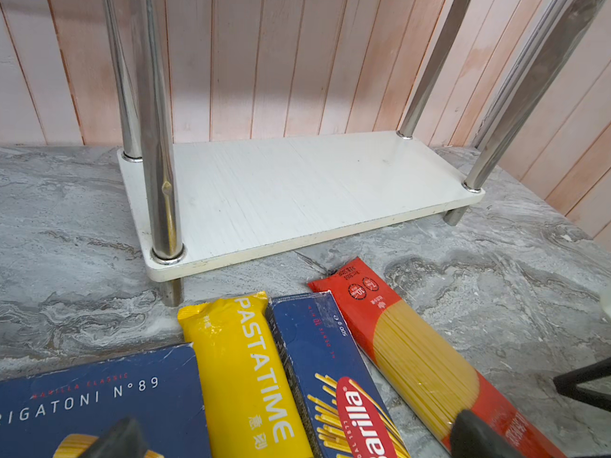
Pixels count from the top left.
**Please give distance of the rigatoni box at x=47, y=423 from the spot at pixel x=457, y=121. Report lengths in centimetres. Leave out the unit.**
90.4

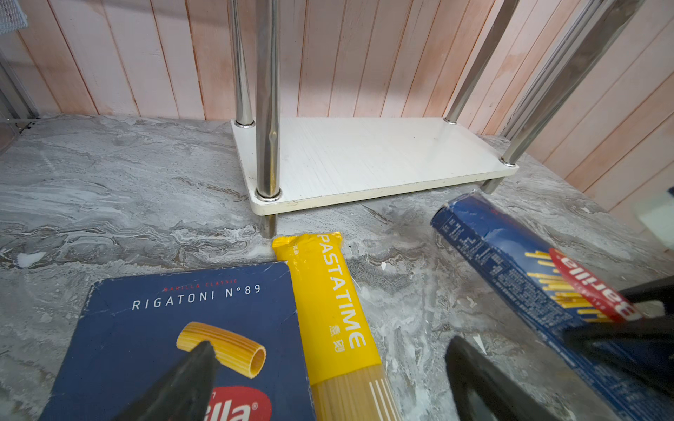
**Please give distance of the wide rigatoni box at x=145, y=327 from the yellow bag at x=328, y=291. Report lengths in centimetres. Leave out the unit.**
14.6

